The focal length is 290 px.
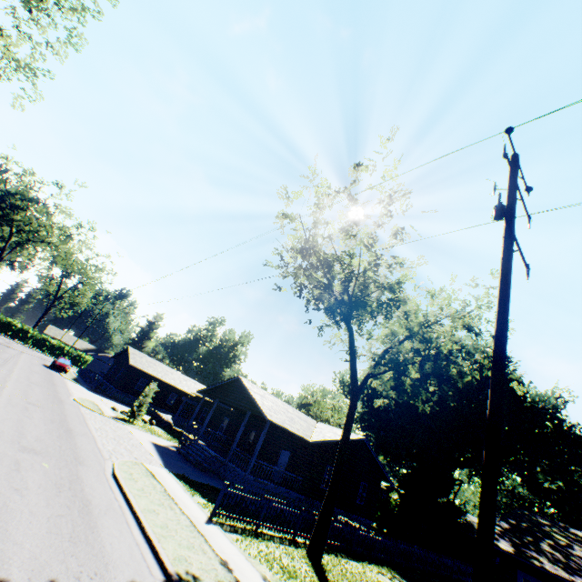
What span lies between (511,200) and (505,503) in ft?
272

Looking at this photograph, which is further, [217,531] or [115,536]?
[217,531]

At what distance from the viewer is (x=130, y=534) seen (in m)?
7.61

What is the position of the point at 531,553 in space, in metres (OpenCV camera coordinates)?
(9.65, 10.53, 11.68)

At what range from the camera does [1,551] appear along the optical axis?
5070 millimetres

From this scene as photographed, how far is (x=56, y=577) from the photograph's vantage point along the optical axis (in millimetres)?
5074

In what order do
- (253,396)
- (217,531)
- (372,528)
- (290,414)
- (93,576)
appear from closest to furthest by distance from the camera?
(93,576) → (217,531) → (253,396) → (290,414) → (372,528)

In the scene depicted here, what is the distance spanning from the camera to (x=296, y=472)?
2161 cm

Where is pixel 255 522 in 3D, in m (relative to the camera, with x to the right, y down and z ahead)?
(-1.56, 10.08, 12.67)

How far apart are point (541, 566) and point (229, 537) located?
11609 millimetres

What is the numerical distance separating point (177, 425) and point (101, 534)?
3985cm

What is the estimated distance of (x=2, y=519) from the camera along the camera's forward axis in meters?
5.86

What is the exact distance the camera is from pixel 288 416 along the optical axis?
22828 mm

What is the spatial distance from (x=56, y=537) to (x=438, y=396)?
4130 centimetres

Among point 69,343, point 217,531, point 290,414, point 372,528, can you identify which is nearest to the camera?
point 217,531

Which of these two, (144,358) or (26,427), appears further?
(144,358)

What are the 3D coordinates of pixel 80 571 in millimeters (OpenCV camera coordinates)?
(-3968, 5287, 5484)

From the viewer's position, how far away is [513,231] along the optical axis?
20.9 ft

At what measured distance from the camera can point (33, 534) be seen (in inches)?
231

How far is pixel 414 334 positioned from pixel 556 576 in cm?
1122

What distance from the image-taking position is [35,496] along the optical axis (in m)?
7.21

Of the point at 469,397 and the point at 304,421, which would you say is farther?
the point at 469,397

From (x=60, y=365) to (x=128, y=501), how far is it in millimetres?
37083
